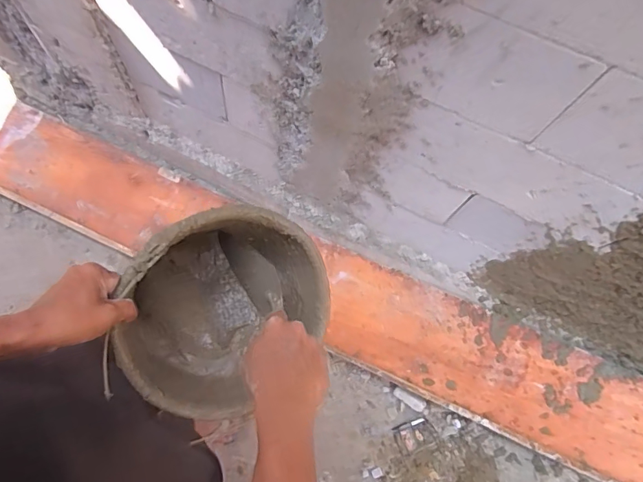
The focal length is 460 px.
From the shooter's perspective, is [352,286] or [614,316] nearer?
[614,316]

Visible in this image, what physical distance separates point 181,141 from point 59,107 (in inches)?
18.40

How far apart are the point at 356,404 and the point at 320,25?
1087 millimetres

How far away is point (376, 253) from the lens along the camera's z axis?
4.523 feet

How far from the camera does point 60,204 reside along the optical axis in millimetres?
1417

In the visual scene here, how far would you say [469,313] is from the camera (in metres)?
1.359

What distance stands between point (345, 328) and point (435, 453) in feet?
1.432

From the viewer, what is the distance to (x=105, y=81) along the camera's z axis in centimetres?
122.2

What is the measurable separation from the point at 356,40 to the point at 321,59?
9.3 centimetres

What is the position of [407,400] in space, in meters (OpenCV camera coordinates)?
(0.252, 0.475, 1.392)

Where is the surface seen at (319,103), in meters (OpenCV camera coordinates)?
(-0.006, -0.266, 0.899)

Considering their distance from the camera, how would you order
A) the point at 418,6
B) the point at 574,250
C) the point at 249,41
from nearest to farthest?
the point at 418,6 < the point at 249,41 < the point at 574,250

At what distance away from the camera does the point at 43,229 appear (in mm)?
1386

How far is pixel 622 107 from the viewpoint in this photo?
0.630 metres

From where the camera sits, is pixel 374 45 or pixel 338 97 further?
pixel 338 97

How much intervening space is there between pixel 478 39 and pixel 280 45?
1.138ft

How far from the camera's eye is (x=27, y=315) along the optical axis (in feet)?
1.392

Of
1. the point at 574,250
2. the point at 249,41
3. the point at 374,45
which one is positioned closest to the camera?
the point at 374,45

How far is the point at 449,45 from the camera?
0.662 metres

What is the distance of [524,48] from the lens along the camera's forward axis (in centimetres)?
61.5

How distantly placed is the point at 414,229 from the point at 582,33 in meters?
0.689

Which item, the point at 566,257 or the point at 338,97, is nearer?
the point at 338,97

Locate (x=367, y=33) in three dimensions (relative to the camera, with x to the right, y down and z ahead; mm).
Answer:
(66, -301, 682)
